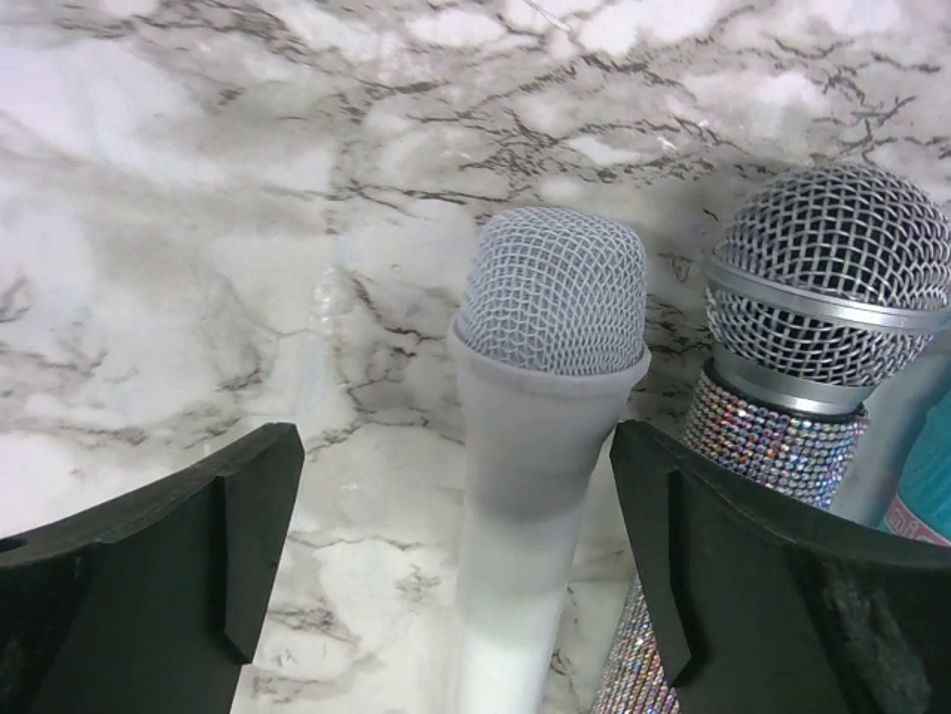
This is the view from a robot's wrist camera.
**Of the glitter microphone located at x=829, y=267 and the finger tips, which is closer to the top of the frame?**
The glitter microphone located at x=829, y=267

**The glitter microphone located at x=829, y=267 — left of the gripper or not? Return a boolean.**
False

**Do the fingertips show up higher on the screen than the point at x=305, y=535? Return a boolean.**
True

